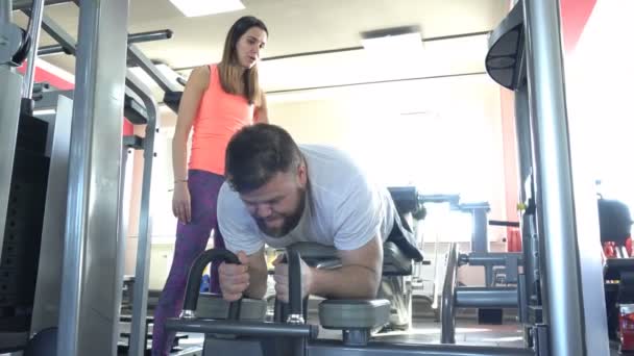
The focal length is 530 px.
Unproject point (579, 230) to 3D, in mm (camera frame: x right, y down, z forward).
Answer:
(316, 64, 640)

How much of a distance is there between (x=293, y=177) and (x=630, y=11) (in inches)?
90.4

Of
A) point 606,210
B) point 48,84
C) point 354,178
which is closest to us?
point 354,178

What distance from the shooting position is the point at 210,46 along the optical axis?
4570mm

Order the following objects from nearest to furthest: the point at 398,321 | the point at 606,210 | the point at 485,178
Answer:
the point at 606,210
the point at 398,321
the point at 485,178

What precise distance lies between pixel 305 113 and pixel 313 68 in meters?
0.88

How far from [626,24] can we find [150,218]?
2.40 meters

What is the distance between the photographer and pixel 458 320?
405cm

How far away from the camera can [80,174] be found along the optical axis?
745 mm

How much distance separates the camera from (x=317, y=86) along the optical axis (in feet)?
18.2

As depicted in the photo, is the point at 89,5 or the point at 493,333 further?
the point at 493,333

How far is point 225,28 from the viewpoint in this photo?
4227mm

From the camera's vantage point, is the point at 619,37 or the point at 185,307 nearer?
the point at 185,307

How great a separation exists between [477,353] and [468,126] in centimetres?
477

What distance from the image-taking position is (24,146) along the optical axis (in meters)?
0.87

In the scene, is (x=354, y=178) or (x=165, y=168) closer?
(x=354, y=178)

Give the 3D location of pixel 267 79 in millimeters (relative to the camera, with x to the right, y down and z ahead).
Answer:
(-501, -996, 5367)

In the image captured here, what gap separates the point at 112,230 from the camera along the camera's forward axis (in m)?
0.80

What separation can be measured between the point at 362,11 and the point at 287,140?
129 inches

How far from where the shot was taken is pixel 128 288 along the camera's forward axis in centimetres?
402

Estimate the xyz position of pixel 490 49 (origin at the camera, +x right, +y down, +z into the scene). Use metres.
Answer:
(0.34, -0.25, 1.05)

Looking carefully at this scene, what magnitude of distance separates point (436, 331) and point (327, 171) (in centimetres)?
251

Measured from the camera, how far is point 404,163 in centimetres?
531
